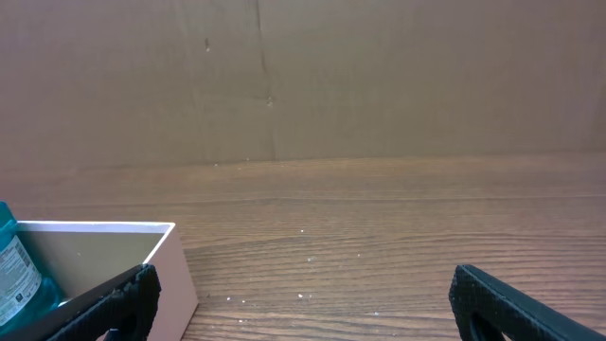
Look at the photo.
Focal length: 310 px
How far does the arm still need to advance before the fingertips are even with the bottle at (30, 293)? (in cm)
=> 13.8 cm
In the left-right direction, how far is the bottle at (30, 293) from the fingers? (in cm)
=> left 25.3 cm
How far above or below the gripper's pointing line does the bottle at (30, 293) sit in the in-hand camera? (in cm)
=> down 15.3 cm
